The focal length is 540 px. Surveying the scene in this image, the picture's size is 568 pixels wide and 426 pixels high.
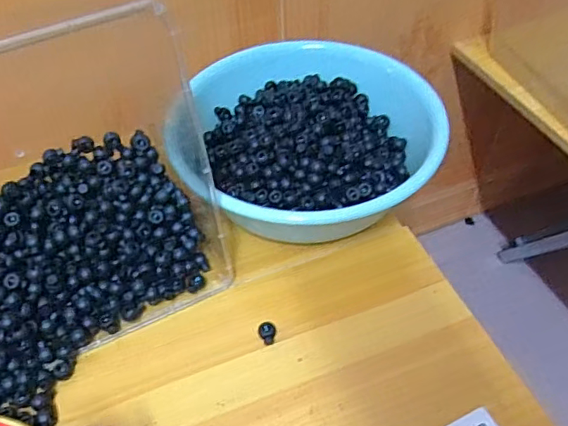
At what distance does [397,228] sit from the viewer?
607 millimetres

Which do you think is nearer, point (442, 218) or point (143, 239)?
point (143, 239)

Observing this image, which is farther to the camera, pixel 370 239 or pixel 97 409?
pixel 370 239

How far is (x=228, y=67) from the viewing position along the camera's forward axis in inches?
25.66

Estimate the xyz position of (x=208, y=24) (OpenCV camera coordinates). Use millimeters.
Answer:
(-89, -221, 647)

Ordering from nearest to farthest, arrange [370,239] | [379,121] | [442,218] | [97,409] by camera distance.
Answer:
[97,409] → [370,239] → [379,121] → [442,218]

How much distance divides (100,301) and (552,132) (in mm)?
583

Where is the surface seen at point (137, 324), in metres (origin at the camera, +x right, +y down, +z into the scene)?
(-0.147, 0.112, 0.535)

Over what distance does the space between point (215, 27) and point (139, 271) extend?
0.310m

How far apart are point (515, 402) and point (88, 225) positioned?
0.429m

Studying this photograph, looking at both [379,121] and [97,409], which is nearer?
[97,409]

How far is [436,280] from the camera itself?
56.0 centimetres

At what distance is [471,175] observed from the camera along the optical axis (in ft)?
3.600

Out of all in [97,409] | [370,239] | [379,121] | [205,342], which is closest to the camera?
[97,409]

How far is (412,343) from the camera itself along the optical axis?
0.521 metres

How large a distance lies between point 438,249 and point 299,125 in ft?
2.494

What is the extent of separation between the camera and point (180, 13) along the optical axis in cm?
61.2

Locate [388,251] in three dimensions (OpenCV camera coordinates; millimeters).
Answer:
(111, 41, 583)

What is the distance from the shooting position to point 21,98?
62.7cm

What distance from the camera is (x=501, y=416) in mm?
472

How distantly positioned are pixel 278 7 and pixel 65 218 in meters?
0.360

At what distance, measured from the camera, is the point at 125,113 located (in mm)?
671

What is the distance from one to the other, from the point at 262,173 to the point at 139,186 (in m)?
0.130
